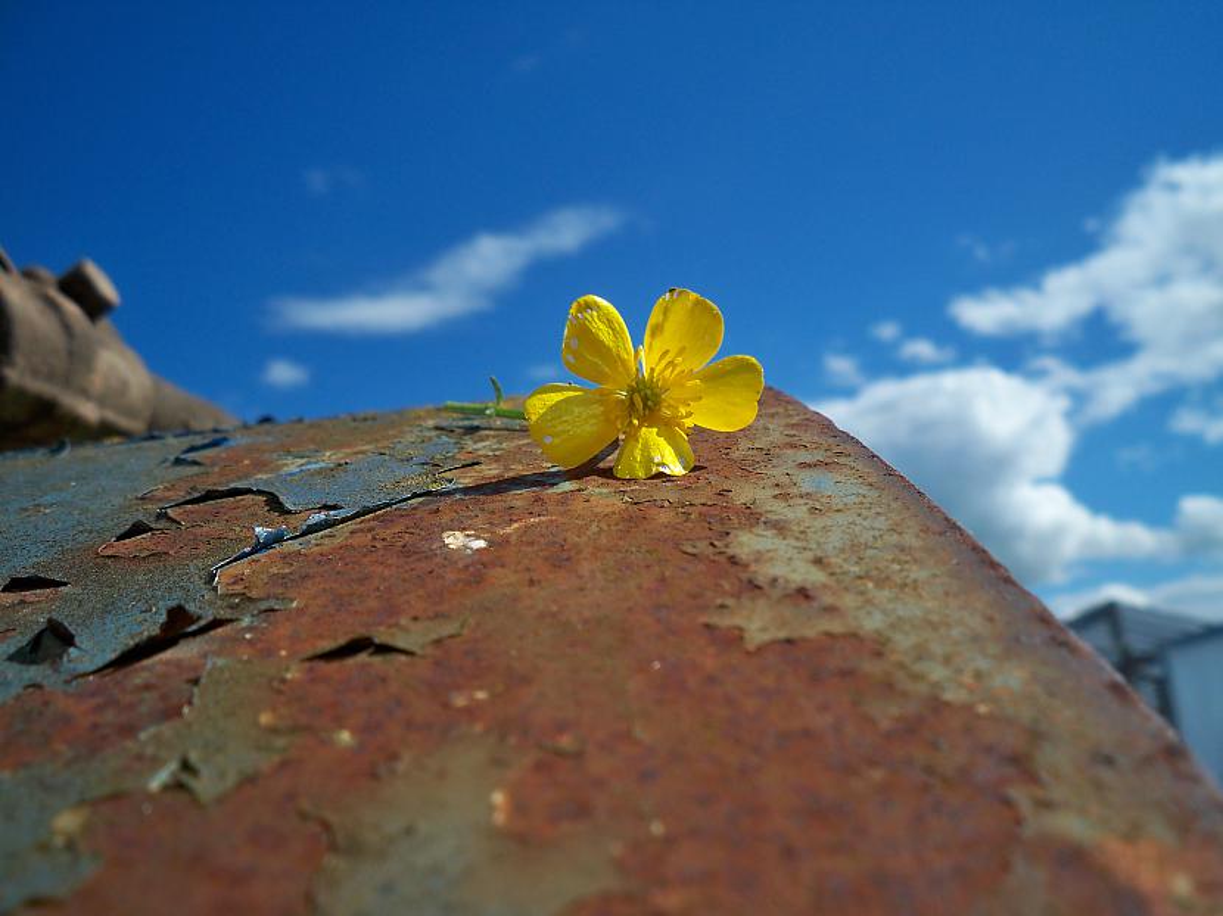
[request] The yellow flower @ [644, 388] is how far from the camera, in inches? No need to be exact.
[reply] 5
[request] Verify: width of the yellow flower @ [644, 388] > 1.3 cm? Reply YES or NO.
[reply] YES.
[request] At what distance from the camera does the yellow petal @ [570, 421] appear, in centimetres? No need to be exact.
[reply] 13
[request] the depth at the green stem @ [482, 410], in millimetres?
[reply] 158
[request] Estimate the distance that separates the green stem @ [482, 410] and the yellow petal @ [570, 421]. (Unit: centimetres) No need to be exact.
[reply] 3
